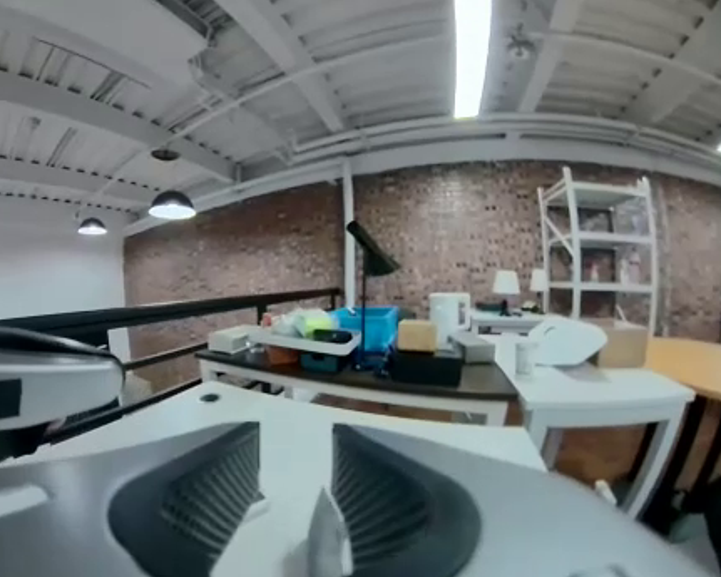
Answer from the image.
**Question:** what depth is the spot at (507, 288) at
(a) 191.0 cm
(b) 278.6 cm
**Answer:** (a) 191.0 cm

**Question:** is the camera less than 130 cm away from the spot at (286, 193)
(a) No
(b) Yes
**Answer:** (a) No

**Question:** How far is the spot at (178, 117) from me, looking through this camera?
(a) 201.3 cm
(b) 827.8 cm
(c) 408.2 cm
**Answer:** (a) 201.3 cm

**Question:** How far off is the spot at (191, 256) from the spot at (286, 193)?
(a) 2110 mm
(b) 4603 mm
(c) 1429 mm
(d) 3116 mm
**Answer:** (a) 2110 mm

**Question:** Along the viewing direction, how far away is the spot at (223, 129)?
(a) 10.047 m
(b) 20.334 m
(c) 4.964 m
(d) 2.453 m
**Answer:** (d) 2.453 m

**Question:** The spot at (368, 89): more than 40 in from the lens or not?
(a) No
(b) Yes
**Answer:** (b) Yes

